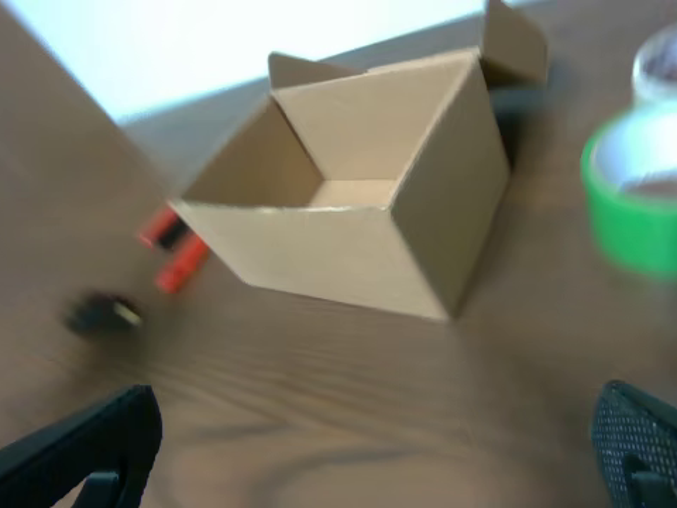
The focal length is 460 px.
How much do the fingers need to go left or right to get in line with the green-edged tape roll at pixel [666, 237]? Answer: right: 144 millimeters
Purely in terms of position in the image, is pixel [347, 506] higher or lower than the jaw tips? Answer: lower
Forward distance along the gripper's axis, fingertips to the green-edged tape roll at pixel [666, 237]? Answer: 135 millimeters
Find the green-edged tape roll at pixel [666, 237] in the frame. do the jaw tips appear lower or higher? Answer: lower
